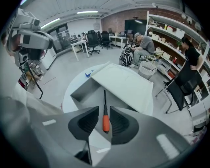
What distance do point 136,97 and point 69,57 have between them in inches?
143.20

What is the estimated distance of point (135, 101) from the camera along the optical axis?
147 mm

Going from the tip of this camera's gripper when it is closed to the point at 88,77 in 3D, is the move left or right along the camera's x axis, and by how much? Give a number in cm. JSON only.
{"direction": "left", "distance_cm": 9.5}

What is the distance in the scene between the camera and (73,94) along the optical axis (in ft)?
0.643

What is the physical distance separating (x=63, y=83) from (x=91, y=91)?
1.518 metres

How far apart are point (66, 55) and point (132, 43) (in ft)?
14.102

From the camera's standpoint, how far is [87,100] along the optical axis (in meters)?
0.230

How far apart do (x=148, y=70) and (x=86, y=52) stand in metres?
3.043

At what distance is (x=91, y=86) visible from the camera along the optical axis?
0.256 m

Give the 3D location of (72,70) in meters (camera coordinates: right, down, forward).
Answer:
(-1.117, -0.442, 1.600)

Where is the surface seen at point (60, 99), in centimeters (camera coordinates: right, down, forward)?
(-105.7, 40.6, 96.2)

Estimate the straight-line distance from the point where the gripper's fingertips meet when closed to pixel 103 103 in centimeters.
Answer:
12.0

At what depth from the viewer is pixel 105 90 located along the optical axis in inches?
9.62

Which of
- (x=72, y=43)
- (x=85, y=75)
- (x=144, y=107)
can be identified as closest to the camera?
(x=144, y=107)

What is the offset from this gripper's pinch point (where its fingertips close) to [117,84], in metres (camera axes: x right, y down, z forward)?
(0.063, -0.048, 0.093)

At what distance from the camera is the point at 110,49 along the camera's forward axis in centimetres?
269.9

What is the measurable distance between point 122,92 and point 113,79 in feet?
0.224

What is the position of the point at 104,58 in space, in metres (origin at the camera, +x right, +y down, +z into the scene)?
(0.029, -1.021, 1.960)

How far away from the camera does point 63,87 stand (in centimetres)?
116.4

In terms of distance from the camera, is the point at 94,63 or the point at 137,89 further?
the point at 94,63

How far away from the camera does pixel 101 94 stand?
0.806ft

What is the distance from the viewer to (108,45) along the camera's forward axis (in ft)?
10.352

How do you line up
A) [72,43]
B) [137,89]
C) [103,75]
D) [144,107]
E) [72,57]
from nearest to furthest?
[144,107] → [137,89] → [103,75] → [72,43] → [72,57]

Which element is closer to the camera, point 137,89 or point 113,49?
point 137,89

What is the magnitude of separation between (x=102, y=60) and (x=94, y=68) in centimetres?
160.5

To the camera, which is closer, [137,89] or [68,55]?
[137,89]

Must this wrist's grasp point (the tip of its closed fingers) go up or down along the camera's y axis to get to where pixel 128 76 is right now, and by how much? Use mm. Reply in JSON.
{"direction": "up", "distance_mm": 82}
